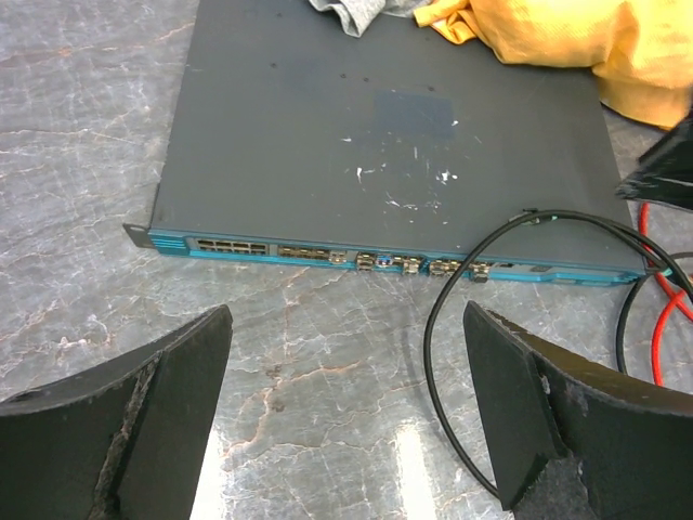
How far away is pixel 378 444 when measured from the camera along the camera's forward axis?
0.336m

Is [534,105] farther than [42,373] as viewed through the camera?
Yes

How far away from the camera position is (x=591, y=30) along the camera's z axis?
41.4cm

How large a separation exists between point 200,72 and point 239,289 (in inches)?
8.15

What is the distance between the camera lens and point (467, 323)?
14.4cm

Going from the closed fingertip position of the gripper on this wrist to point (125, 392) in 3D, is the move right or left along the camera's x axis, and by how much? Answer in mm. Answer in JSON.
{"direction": "left", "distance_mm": 41}

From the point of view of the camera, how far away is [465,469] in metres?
0.341

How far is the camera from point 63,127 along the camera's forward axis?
39.2 cm

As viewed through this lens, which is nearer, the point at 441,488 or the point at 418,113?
the point at 441,488

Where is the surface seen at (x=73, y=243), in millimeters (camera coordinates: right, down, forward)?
(-236, -16, 354)

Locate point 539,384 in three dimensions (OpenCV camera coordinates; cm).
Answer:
(4.0, 2.6, 8.9)

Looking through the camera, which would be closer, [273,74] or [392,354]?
[392,354]

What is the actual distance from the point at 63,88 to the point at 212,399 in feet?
1.389

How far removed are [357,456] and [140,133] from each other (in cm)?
35.3

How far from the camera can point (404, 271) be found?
384 millimetres

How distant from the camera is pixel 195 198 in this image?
1.118 feet

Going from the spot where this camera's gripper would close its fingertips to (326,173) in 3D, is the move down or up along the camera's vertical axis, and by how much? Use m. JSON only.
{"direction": "up", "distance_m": 0.096}

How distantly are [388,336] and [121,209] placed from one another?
26.0 centimetres

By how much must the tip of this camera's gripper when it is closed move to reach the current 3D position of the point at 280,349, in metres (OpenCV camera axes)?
(-0.058, 0.054, 0.202)

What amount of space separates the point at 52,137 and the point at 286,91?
0.220 meters

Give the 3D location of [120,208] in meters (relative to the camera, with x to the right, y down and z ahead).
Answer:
(-0.205, -0.047, 0.372)

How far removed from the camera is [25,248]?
0.345 metres

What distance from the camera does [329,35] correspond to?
1.430 ft

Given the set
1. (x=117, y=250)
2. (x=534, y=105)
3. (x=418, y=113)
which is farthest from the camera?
(x=534, y=105)

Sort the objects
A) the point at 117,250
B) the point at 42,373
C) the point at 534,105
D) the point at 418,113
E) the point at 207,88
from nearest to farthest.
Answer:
1. the point at 42,373
2. the point at 117,250
3. the point at 207,88
4. the point at 418,113
5. the point at 534,105

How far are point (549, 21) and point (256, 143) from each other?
308 millimetres

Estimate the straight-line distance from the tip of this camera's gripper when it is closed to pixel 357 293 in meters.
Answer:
0.232
